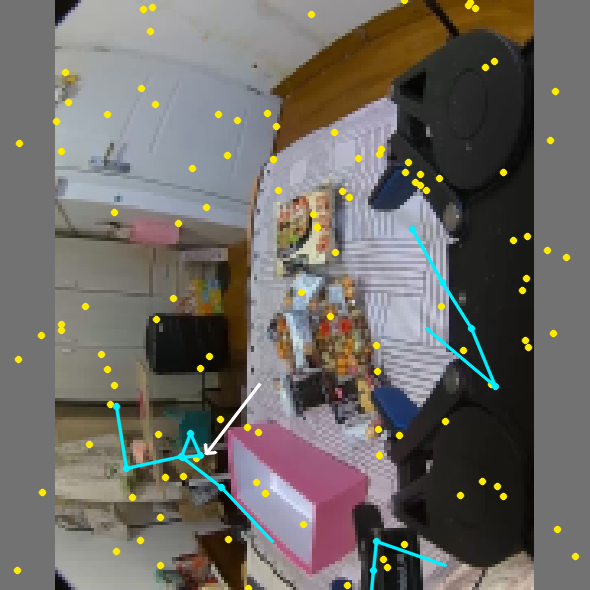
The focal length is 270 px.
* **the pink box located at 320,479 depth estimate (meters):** 0.358
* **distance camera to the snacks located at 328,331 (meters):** 0.412
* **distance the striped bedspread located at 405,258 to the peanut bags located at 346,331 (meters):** 0.130
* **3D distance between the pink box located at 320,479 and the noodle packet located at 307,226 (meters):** 0.405
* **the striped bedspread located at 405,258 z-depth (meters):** 0.346
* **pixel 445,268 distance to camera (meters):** 0.303
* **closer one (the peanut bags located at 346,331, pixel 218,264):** peanut bags located at 346,331
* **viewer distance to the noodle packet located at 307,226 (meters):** 0.443
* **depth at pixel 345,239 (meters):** 0.428
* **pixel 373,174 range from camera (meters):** 0.385
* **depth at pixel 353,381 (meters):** 0.368
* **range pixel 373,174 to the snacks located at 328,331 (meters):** 0.250
